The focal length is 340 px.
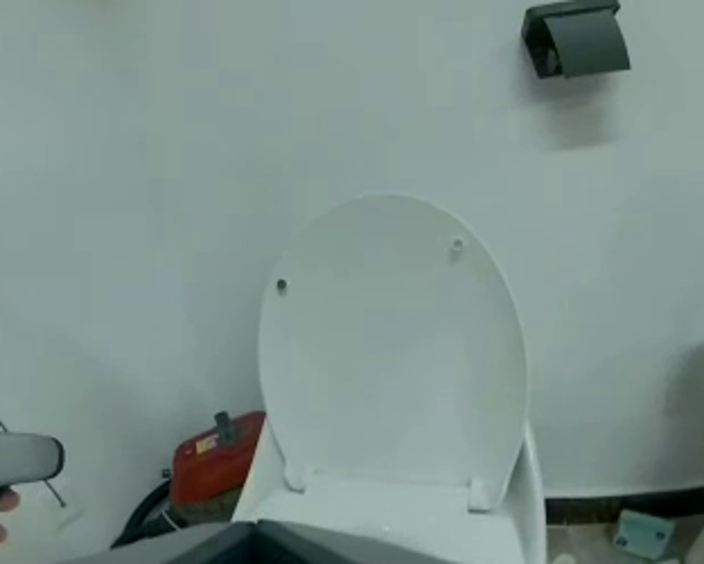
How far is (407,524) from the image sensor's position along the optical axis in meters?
0.35

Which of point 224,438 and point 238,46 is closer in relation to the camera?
point 224,438

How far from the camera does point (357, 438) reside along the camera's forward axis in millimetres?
457

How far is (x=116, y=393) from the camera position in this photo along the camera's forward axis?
2.218 ft

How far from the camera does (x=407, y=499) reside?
38.8cm

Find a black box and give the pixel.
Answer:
(576, 39)

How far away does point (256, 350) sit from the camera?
0.93m

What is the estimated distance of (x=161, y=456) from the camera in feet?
2.48

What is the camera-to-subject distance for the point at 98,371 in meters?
0.64

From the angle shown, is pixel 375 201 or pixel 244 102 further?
pixel 244 102

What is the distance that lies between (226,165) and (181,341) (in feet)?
1.76

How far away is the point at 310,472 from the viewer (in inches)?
18.26

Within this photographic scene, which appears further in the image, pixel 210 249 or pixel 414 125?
pixel 210 249

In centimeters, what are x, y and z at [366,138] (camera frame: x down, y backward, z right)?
(-31.2, -75.6, 4.0)

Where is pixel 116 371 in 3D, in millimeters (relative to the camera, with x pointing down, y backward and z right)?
(210, -695, -589)

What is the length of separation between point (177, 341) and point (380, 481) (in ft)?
2.51

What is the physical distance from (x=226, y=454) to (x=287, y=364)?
0.956 ft

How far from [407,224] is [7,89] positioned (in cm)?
99.4
